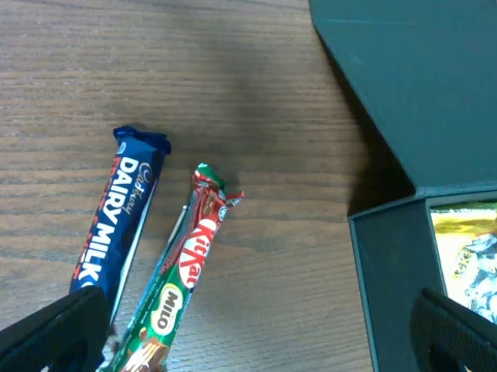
Please report the distance between the fingertips and the KitKat Milo bar at (x=140, y=357). Measure in mm. No need to be exact. Format: JSON
Answer: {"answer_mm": 121}
what correction lines the end effector up with the lid at (x=475, y=109)? horizontal and vertical
Measure in mm. No need to be exact. Format: JSON Count left and down as positive.
Answer: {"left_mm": -152, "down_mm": -19}
How far is the lid at (x=475, y=109) in front of your fingers, counting only the gripper's forward direction (mm)? No need to be exact. Format: JSON
Answer: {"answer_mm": 159}
